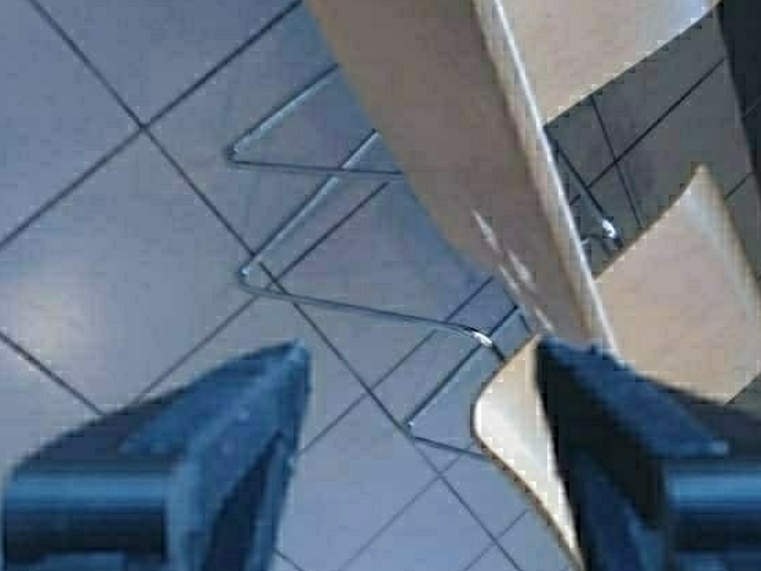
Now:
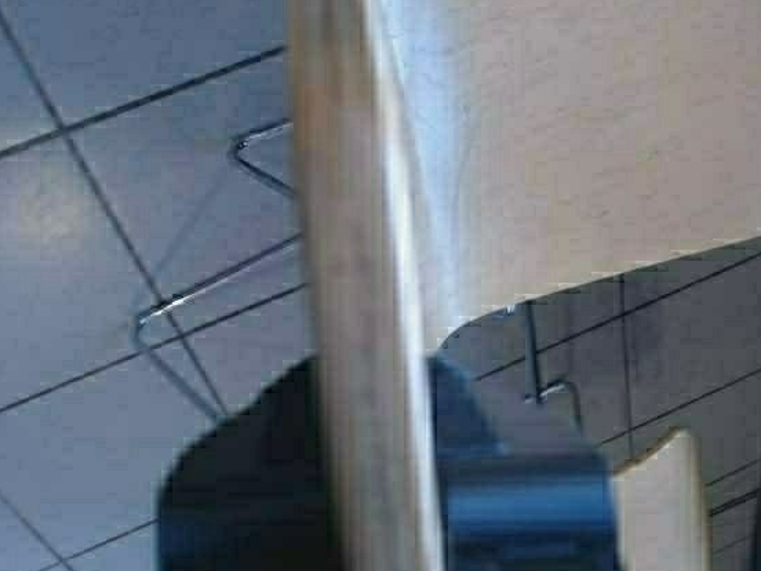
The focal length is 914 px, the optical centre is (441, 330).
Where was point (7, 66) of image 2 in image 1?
[89, 81]
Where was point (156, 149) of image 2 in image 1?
[214, 115]
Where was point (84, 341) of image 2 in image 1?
[206, 300]
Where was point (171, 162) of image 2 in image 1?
[228, 121]
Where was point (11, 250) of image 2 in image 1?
[131, 236]
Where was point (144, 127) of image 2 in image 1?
[200, 99]
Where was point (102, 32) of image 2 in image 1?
[149, 30]
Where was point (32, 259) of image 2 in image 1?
[148, 240]
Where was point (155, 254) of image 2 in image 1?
[238, 205]
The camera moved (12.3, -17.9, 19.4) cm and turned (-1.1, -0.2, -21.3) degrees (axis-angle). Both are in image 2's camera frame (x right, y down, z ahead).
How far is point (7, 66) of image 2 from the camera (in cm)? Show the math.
In image 1: (89, 81)
Lens distortion: small
Without the rotation = (89, 81) rotated by (1.1, 0.2, 21.3) degrees = (209, -48)
Disparity in x = 209 − 7 = 202 px
Pixels from centre = 209 − 441 = -232 px
Depth = (focal length × move right − pixels from centre × move ahead) ÷ disparity = (914 × 12.3 − (-232) × 19.4) ÷ 202 = (11242.2 − (-4500.8)) ÷ 202 = 15743 ÷ 202 = 77.9 cm
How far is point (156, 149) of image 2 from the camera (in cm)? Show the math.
In image 1: (214, 115)
Lens distortion: small
Without the rotation = (214, 115) rotated by (1.1, 0.2, 21.3) degrees = (313, 29)
Disparity in x = 313 − 156 = 157 px
Pixels from centre = 313 − 441 = -128 px
Depth = (focal length × move right − pixels from centre × move ahead) ÷ disparity = (914 × 12.3 − (-128) × 19.4) ÷ 157 = (11242.2 − (-2483.2)) ÷ 157 = 13725.4 ÷ 157 = 87.4 cm
